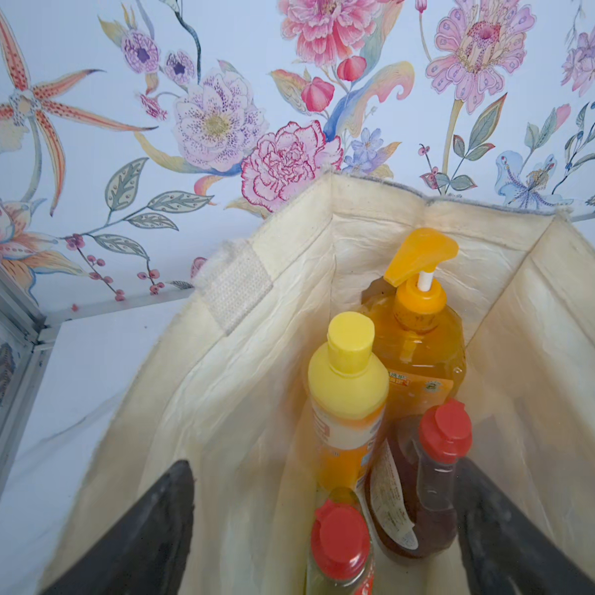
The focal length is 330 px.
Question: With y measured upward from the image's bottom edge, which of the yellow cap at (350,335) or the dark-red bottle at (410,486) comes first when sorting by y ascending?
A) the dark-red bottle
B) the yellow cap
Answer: A

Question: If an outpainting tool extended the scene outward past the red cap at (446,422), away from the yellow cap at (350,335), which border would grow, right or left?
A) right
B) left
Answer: A

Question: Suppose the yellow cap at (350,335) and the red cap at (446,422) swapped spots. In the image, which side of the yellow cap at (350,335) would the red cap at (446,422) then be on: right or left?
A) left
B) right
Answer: A

